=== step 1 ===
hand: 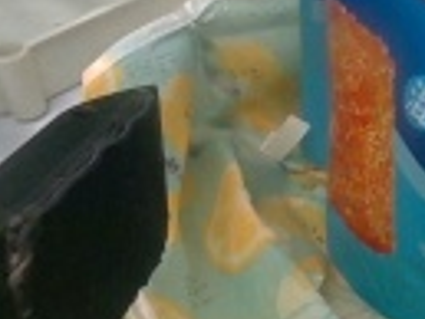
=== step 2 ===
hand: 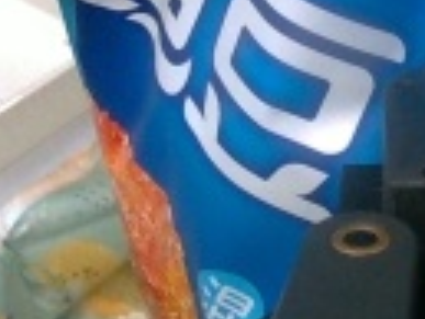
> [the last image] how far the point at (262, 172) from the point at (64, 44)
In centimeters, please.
About 32.3 centimeters.
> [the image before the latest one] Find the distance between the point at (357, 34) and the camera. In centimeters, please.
About 21.4 centimeters.
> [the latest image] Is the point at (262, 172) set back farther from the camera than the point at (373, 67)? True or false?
True.
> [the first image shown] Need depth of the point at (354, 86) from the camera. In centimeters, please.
About 22.2 centimeters.
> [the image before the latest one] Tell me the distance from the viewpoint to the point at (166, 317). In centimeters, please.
About 20.9 centimeters.
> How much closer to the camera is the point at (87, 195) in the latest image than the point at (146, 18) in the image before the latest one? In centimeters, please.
12.0 centimeters.
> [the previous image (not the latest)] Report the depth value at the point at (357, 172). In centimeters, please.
About 23.3 centimeters.
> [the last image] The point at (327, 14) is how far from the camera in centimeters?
About 10.6 centimeters.
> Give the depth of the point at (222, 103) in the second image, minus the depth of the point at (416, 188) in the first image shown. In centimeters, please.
-6.8 centimeters.
